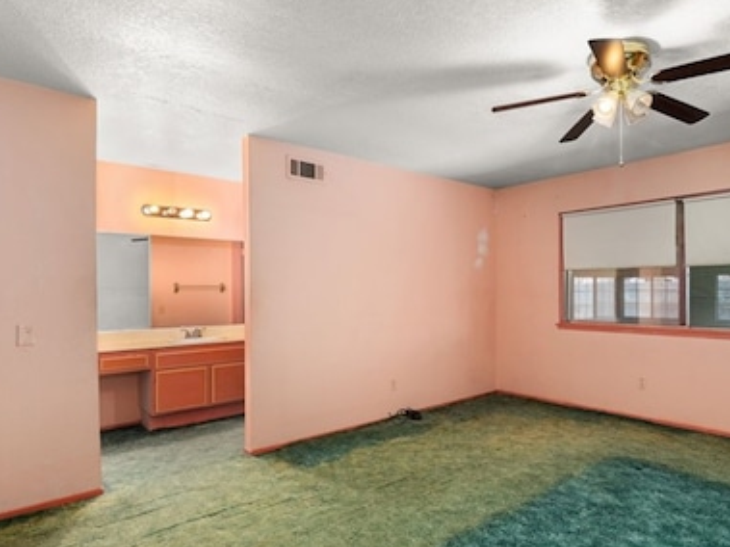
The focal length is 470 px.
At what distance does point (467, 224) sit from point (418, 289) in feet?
3.70

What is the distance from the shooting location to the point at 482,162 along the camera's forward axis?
4.71 m

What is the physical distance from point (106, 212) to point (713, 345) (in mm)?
5932

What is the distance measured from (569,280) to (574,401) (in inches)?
55.6

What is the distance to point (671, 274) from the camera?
4.23 m

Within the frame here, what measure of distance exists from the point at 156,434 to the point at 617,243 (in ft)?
16.3

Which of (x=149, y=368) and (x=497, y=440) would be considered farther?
(x=149, y=368)

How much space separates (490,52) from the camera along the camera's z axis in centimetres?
252

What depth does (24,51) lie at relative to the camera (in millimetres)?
2903

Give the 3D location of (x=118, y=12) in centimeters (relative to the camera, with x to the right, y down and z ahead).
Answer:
(-107, -117, 244)

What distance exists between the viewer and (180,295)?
18.2 ft

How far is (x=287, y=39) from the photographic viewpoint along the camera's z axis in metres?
2.57

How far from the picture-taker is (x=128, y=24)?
2.54m

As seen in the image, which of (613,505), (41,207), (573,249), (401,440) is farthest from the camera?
(573,249)

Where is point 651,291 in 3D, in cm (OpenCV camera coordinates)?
(304, 20, 443)

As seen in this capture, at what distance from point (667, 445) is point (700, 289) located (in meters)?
1.58

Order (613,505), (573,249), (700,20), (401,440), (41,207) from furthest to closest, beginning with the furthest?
1. (573,249)
2. (401,440)
3. (41,207)
4. (613,505)
5. (700,20)

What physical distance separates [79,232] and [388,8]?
2.45 metres

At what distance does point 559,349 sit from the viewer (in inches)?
200

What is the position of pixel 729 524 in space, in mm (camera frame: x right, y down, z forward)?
(2064, 1427, 2216)

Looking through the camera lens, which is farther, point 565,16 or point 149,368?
point 149,368

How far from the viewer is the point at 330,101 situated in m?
3.35

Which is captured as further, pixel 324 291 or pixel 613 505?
pixel 324 291
